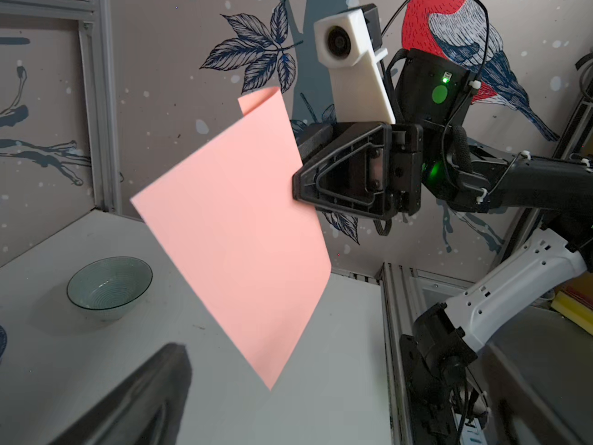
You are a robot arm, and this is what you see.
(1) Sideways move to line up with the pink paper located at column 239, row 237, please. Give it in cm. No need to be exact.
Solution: Left: 5 cm.
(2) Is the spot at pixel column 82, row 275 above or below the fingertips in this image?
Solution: Above.
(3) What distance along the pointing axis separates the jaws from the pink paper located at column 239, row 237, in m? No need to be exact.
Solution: About 0.05 m.
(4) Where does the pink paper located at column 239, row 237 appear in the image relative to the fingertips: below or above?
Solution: Above.
